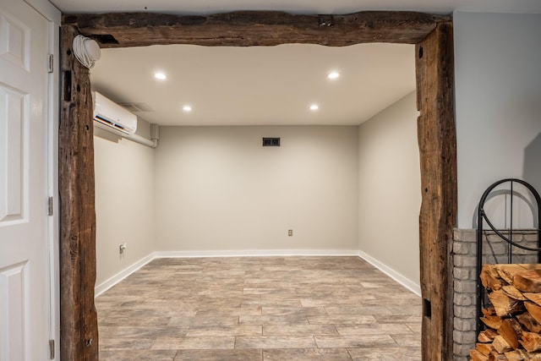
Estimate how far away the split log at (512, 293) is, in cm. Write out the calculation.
Endpoints: (503, 285), (523, 300)
Actual size ≈ 12.5 cm
Apparent size = √((523 − 503)² + (300 − 285)²) = 25 px
Focal length ≈ 300 px
Depth = focal length × actual size / apparent size = 300 × 12.5 / 25 = 150.0 cm
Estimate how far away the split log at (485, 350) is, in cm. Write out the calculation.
Endpoints: (475, 348), (493, 348)
Actual size ≈ 9.9 cm
Apparent size = 493 − 475 = 18 px
Depth = focal length × actual size / apparent size = 300 × 9.9 / 18 = 165.0 cm
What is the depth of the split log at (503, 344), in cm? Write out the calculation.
Endpoints: (495, 336), (509, 350)
Actual size ≈ 10.8 cm
Apparent size = √((509 − 495)² + (350 − 336)²) = 20 px
Depth = focal length × actual size / apparent size = 300 × 10.8 / 20 = 162.0 cm
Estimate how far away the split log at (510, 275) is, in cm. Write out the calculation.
Endpoints: (496, 270), (525, 270)
Actual size ≈ 15.2 cm
Apparent size = 525 − 496 = 29 px
Depth = focal length × actual size / apparent size = 300 × 15.2 / 29 = 157.2 cm
